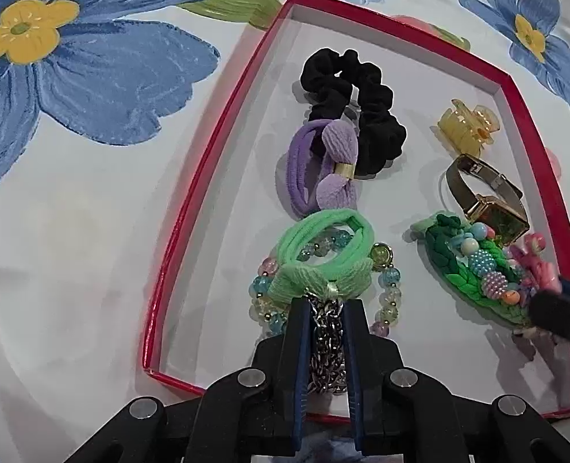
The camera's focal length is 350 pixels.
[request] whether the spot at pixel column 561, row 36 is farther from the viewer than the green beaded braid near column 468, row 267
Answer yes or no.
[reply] Yes
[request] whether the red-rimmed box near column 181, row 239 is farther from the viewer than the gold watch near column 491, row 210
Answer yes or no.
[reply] No
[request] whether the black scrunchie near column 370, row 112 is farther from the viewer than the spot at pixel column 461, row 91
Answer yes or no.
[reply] No
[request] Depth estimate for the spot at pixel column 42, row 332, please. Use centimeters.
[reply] 10.4 cm
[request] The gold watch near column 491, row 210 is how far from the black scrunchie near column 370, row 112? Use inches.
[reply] 3.5 in
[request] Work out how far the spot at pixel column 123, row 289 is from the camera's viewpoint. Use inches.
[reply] 4.9 in
